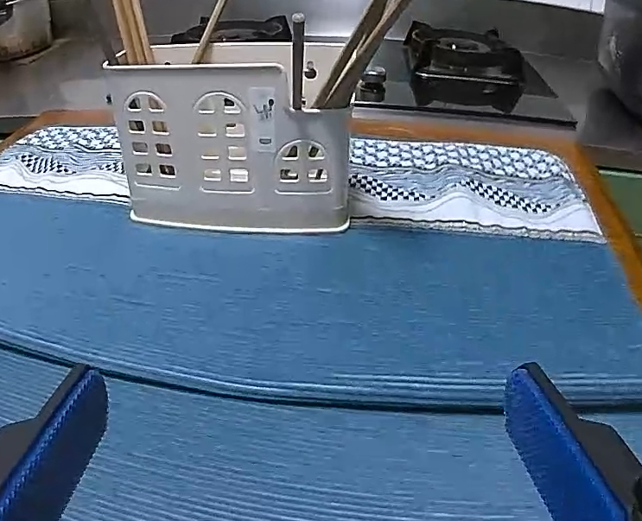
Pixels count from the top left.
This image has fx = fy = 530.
| the surface at (63, 295) depth from viewpoint (cm) | 37 |
| straight-line distance the surface at (621, 22) to the surface at (283, 122) (cm) | 71 |
| the surface at (426, 403) depth from viewpoint (cm) | 30 |
| the surface at (478, 206) range from camera (cm) | 47 |
| the surface at (283, 122) depth value (cm) | 38 |
